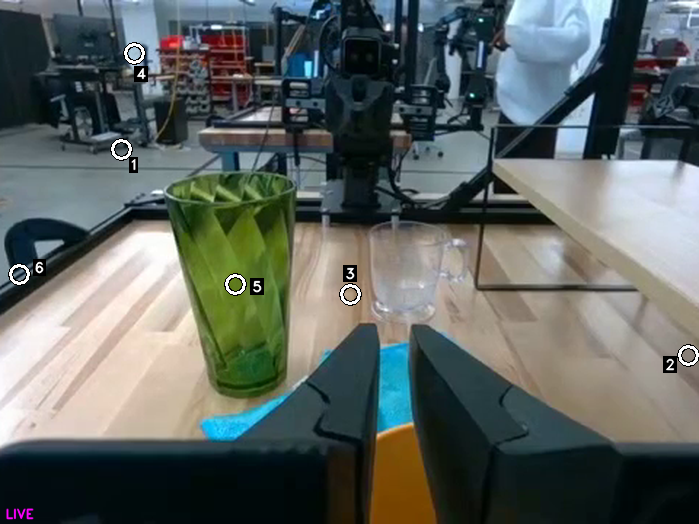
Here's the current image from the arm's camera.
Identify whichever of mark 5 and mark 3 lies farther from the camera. mark 3
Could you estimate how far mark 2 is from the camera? about 41.4 cm
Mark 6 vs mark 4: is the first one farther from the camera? nope
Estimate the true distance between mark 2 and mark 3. about 32.8 cm
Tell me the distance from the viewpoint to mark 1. about 507.1 cm
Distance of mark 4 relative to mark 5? about 515.6 cm
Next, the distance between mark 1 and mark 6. about 513.4 cm
